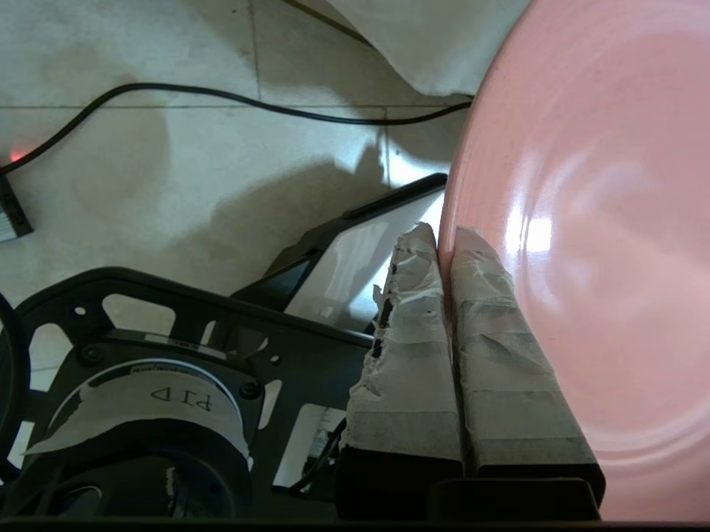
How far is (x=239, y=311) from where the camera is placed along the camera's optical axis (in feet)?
0.89

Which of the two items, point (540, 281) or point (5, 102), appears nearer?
point (540, 281)

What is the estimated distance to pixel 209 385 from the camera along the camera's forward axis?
245 millimetres

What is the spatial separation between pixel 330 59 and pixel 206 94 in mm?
176

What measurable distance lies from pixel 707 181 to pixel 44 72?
2.288 feet

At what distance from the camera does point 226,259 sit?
704mm

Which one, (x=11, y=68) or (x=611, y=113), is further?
(x=11, y=68)

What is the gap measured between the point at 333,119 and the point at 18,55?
1.235 ft

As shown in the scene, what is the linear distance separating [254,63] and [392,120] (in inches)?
8.16

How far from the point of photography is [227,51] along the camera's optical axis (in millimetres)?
655

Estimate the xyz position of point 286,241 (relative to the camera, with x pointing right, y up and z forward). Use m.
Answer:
(-0.098, 0.035, 0.721)

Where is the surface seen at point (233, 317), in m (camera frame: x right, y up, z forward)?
(-0.065, -0.028, 0.269)

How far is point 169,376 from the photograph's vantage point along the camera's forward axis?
0.23 m

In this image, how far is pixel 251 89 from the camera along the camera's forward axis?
67.0cm

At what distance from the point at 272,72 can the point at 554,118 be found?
1.967 ft

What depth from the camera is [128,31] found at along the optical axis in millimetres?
624

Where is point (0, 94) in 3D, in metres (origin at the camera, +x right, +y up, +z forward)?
(-0.412, 0.200, 0.606)

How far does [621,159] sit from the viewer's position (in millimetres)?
153

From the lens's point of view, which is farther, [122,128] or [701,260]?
[122,128]

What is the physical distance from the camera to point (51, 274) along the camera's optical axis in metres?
0.66

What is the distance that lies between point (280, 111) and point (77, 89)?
24.3 cm
